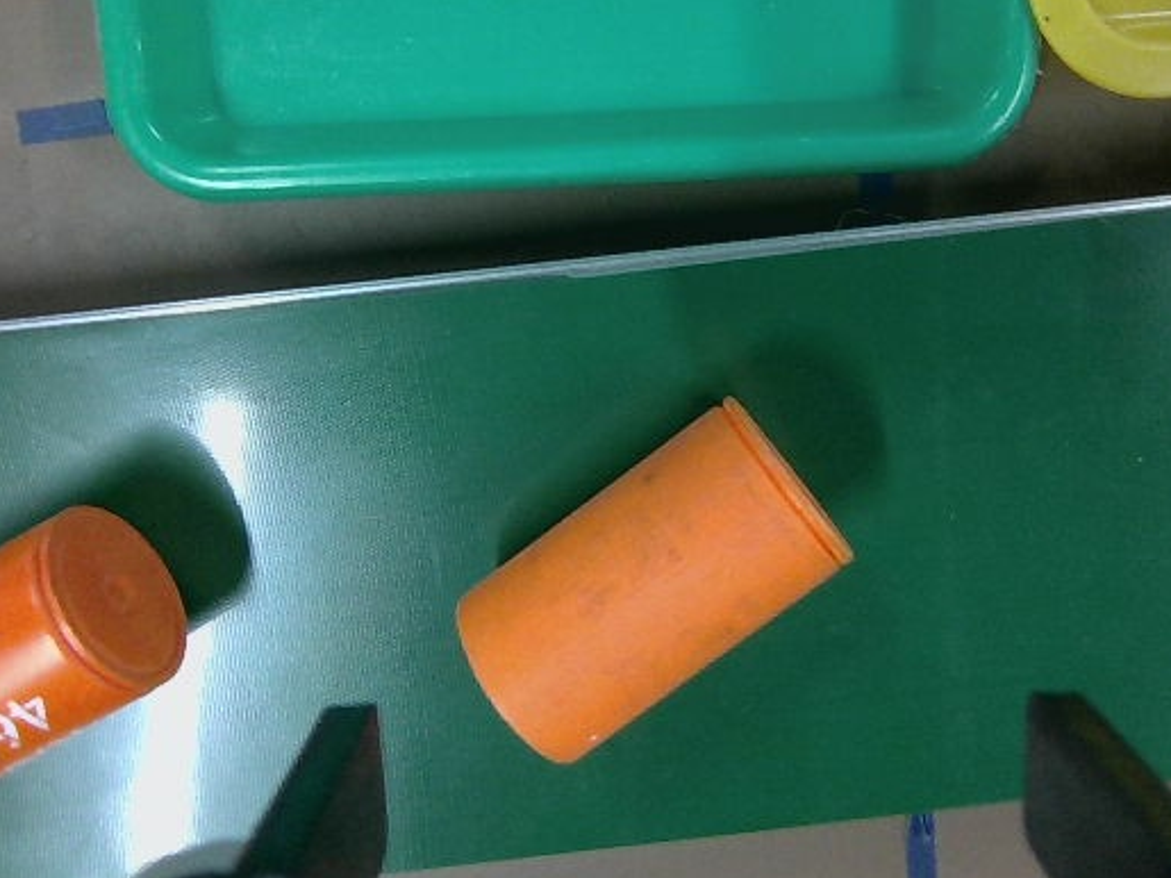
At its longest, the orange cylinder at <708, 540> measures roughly 3 inches.
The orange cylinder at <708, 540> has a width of 2 inches.
